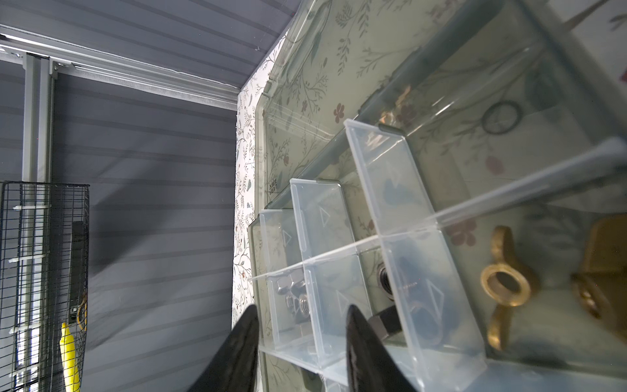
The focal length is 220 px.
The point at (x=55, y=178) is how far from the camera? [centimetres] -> 45.1
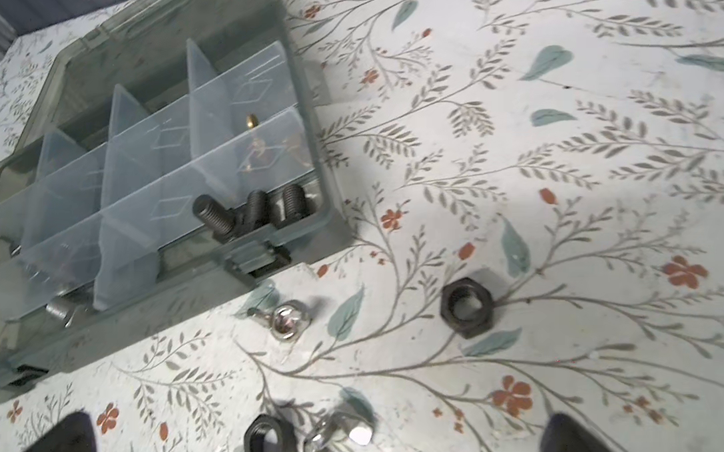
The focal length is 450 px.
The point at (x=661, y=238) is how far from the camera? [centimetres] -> 22.3
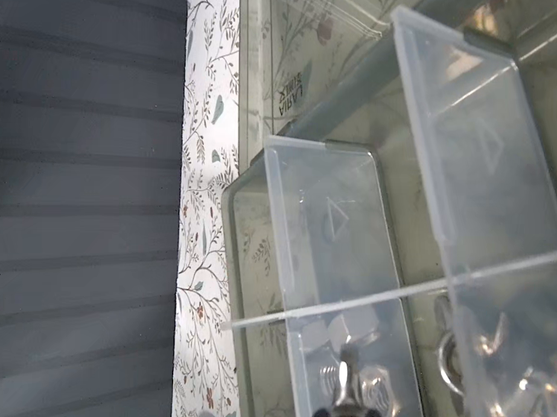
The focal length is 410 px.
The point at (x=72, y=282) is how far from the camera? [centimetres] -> 52.9
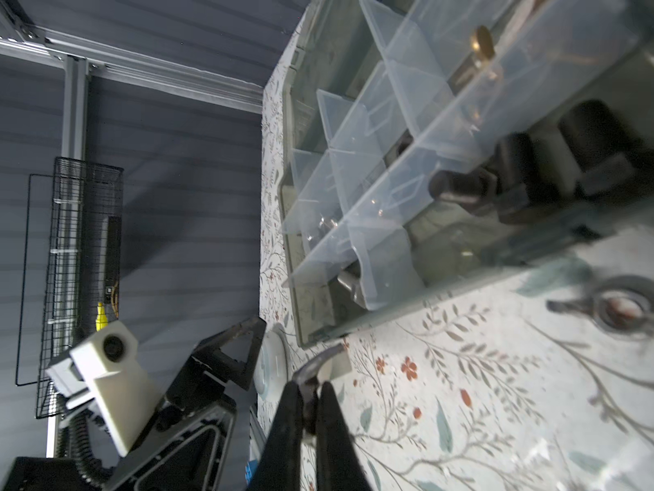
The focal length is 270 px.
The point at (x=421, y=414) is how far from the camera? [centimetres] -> 21.2
